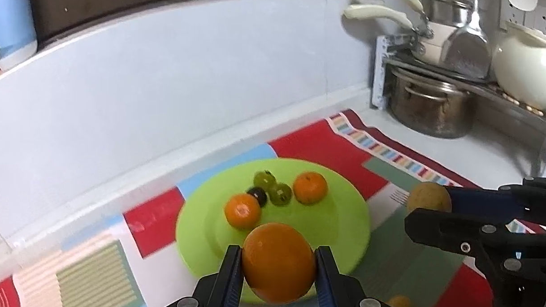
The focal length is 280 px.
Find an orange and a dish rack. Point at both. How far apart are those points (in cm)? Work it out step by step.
Orange: pixel (277, 258), depth ≈ 10.1 cm
Dish rack: pixel (392, 48), depth ≈ 48.0 cm
Gap in the image plane ≈ 38.5 cm
Depth gap = 48.0 - 10.1 = 37.9 cm
Straight-line distance = √(gap in the image plane² + depth gap²) = √(38.5² + 37.9²) = 54.0 cm
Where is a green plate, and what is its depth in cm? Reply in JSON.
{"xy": [337, 222], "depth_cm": 30.7}
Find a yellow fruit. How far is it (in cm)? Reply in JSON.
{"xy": [427, 196], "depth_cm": 13.8}
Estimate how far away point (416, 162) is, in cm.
40.5
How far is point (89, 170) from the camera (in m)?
0.286
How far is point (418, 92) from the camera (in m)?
0.436
